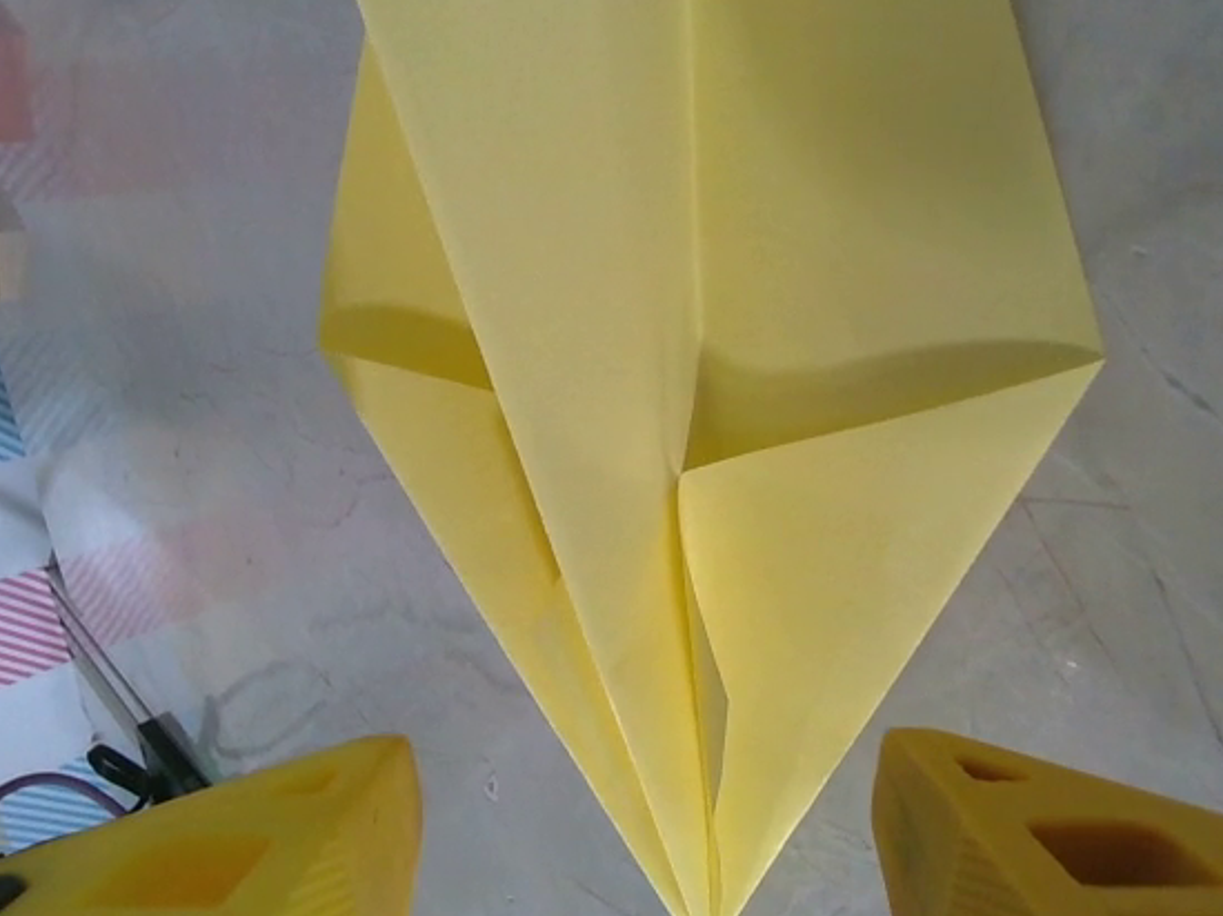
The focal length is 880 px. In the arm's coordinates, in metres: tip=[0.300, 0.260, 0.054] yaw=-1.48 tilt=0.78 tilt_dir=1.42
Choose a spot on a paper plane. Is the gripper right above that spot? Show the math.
Paper plane: pixel (697, 316)
Spot straight below the gripper: (792, 678)
Offset right in the image ≈ -0.016 m
Offset up in the image ≈ 0.045 m
Image right, in the arm's axes = (cos(yaw), sin(yaw)) = (cos(-1.48), sin(-1.48)) = (0.091, -0.996)
Image up, in the arm's axes = (-sin(yaw), cos(yaw)) = (0.996, 0.091)
Move = offset right · image right + offset up · image up = -0.016 · (0.091, -0.996) + 0.045 · (0.996, 0.091) = (0.043, 0.020) m
Target = tip + move = (0.300, 0.260) + (0.043, 0.020) = (0.343, 0.280) m
Length of the move = √(0.043² + 0.020²) = 0.047 m
Lined up (within 0.02 m)? 0.047 ≥ 0.02, so no
